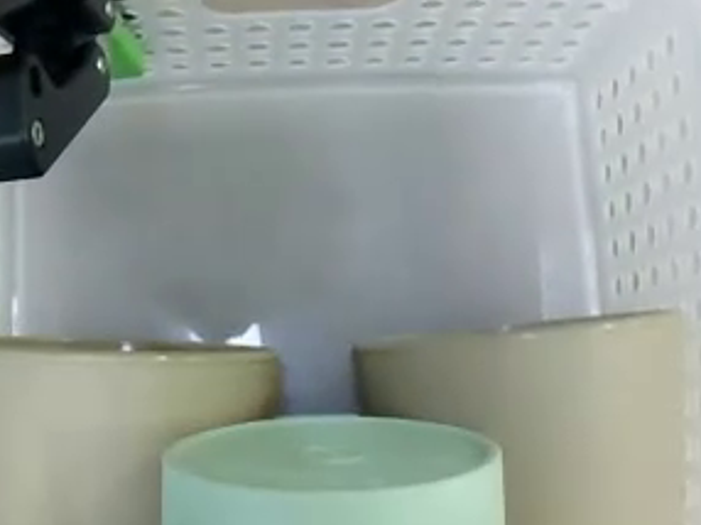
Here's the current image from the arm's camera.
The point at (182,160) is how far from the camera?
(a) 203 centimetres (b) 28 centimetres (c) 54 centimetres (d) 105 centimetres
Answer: b
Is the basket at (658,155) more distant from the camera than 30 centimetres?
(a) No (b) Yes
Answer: a
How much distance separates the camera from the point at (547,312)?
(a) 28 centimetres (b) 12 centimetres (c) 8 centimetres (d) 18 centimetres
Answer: a
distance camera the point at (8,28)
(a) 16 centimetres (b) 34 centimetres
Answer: a
